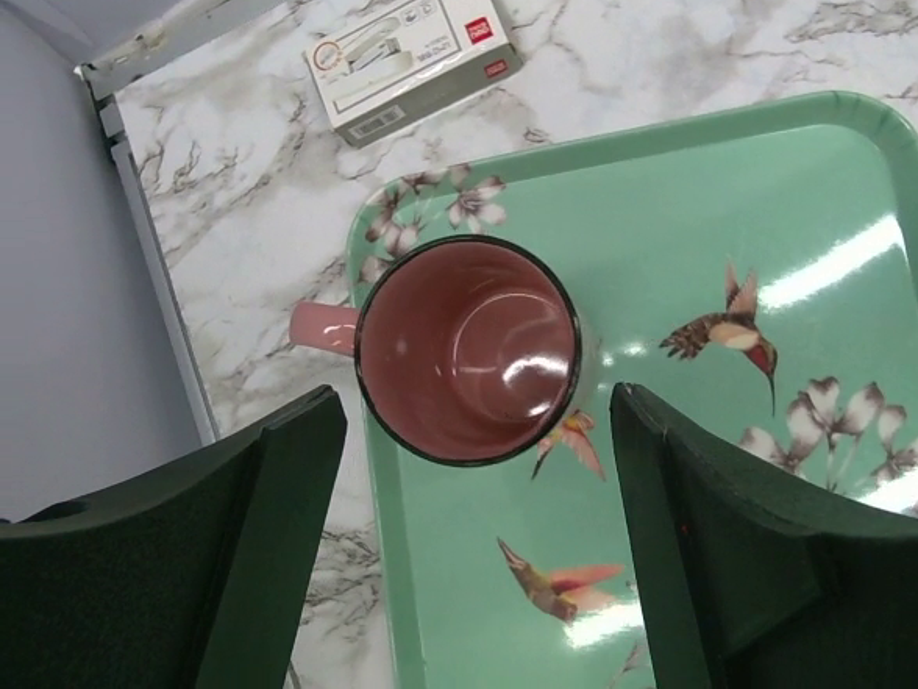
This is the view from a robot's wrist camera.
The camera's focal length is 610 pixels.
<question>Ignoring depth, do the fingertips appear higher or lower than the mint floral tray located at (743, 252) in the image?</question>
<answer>lower</answer>
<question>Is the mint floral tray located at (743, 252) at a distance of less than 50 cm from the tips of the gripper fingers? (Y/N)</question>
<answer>Y</answer>
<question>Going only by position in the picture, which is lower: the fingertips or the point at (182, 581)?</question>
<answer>the point at (182, 581)</answer>
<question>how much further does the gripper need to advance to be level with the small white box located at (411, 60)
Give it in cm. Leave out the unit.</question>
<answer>24.5</answer>
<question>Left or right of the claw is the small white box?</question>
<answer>left</answer>
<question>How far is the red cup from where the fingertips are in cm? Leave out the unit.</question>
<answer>19.1</answer>
